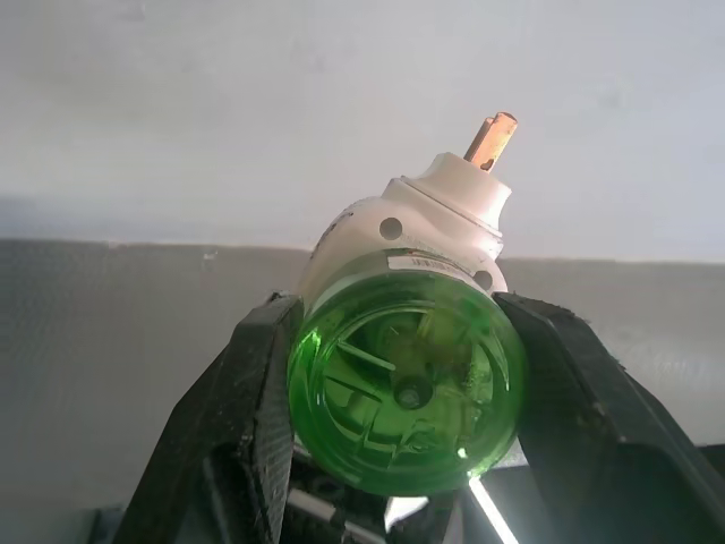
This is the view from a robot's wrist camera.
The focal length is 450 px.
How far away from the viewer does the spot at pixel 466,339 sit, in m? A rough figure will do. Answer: 0.08 m.
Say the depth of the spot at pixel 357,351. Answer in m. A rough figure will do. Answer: 0.08 m.
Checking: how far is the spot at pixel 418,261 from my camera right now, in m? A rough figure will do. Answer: 0.09 m.
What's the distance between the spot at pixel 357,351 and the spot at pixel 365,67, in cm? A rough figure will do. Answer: 17 cm.
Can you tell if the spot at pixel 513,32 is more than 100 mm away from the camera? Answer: Yes.
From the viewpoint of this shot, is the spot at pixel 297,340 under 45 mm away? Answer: No.
